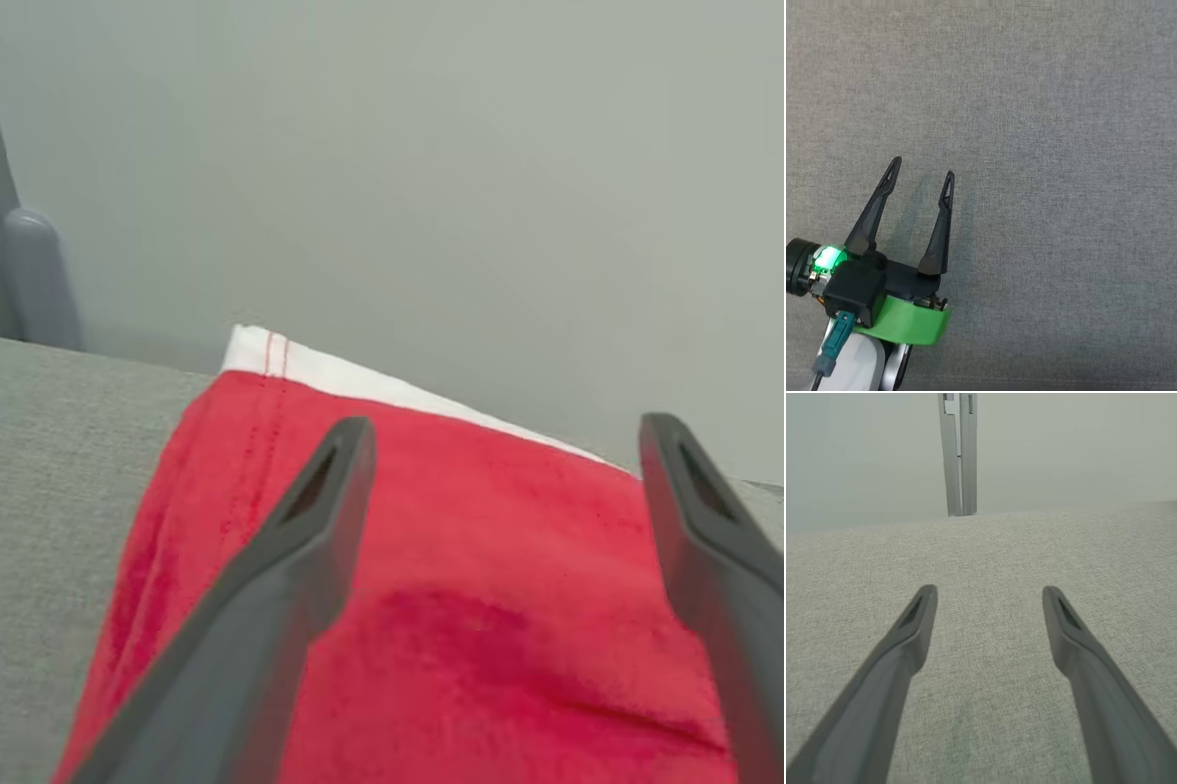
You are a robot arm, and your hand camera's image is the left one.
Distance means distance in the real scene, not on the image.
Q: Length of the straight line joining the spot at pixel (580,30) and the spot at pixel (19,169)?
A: 42.3 cm.
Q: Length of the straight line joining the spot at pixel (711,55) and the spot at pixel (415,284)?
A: 28.3 cm.
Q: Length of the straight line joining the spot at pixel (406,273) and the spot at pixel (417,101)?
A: 14.5 cm.
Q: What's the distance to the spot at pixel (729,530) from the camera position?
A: 7.7 cm.
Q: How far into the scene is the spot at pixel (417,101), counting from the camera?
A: 46.7 cm.
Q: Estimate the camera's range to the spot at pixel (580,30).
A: 42.2 cm.
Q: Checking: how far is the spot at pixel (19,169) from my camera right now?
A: 52.9 cm.
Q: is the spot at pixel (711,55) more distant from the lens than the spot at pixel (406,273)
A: No.
